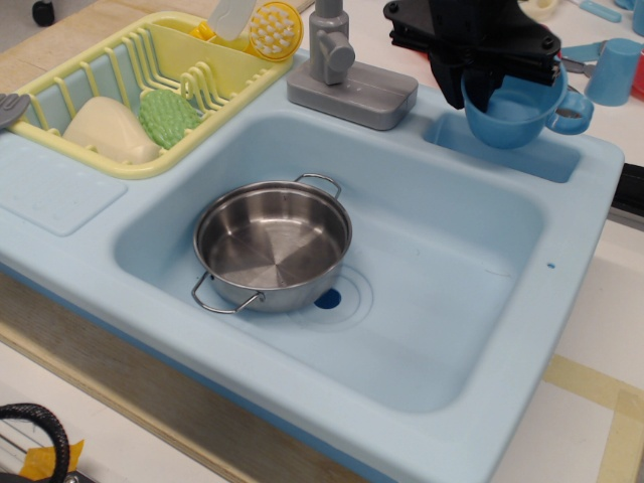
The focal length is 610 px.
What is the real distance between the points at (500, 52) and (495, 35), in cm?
1.0
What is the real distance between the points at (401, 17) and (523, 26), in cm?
6.9
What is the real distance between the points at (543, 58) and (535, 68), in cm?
1.0
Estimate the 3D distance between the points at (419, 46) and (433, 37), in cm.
2.6
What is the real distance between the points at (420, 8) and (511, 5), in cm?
5.1
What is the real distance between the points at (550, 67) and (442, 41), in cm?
6.0
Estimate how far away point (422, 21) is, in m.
0.346
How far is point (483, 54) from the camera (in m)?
0.346
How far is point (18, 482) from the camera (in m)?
0.257
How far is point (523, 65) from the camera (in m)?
0.335
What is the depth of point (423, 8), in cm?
34.9
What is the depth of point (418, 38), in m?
0.365
